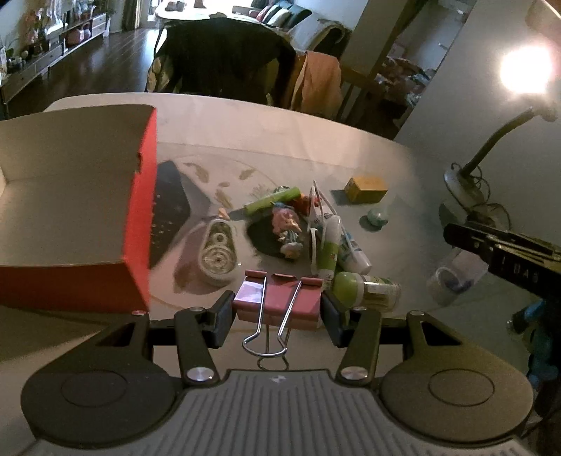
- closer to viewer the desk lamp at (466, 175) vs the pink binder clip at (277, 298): the pink binder clip
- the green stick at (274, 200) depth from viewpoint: 338 millimeters
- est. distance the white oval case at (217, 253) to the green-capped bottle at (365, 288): 165 millimeters
